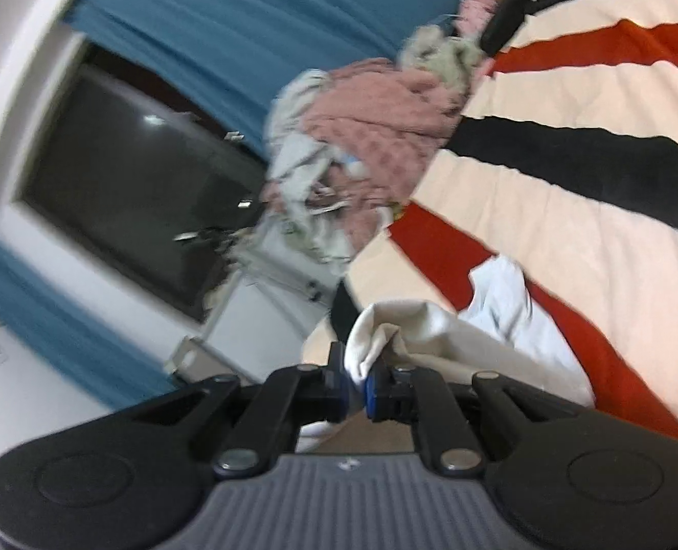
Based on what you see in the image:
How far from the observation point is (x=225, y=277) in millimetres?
2050

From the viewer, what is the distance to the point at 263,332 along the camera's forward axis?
2.014 metres

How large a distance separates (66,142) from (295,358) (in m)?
1.889

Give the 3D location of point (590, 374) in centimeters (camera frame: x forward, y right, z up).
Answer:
(25.3, 20.6, -8.5)

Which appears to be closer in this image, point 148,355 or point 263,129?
point 263,129

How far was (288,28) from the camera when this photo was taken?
5.128 feet

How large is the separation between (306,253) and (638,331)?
1.559 metres

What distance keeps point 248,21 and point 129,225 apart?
129.3 centimetres

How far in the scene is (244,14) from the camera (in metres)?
1.513

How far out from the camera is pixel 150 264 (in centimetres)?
199.2

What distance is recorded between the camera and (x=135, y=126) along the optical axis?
177.4 centimetres

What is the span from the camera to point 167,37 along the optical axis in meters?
1.468

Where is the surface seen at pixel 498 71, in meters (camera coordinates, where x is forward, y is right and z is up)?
(0.655, 0.333, 0.422)

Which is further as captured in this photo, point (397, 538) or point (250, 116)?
point (250, 116)

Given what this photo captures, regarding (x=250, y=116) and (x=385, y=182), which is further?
(x=250, y=116)

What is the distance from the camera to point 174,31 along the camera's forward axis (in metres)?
1.474

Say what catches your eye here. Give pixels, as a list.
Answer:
- dark window (140, 189)

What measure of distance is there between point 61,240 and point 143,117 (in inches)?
34.56
